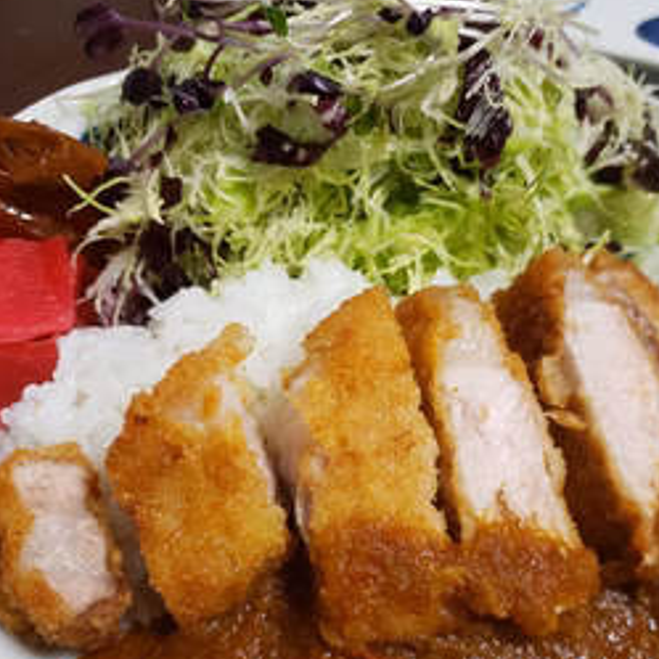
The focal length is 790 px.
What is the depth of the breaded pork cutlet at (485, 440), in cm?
18.2
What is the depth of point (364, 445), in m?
0.169
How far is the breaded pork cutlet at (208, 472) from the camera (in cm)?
18.0
